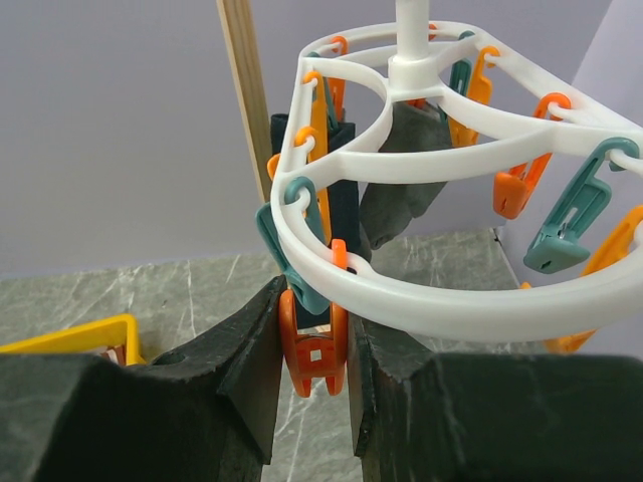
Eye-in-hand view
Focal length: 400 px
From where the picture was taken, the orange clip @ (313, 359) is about 0.140 m away.
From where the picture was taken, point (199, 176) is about 0.589 m away.
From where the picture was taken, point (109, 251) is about 0.686 m away.
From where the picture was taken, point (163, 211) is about 0.632 m away.
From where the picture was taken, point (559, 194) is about 0.592 m away.
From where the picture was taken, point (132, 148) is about 0.542 m away.
